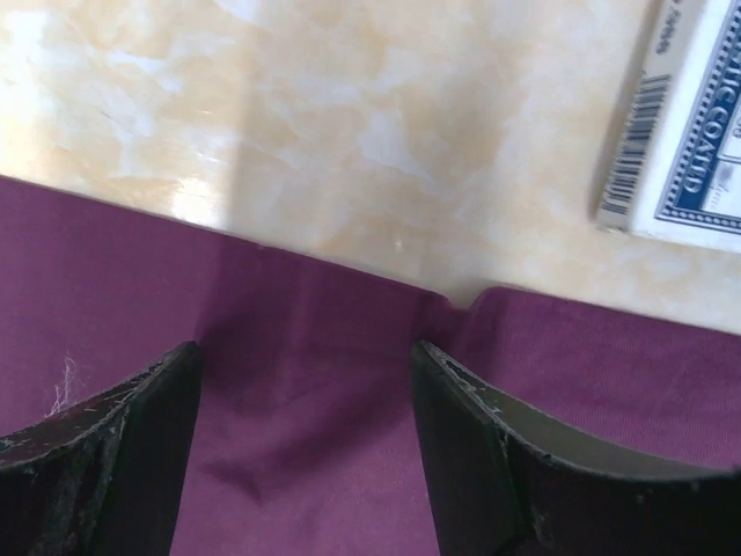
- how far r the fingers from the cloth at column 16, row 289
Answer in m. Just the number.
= 0.087
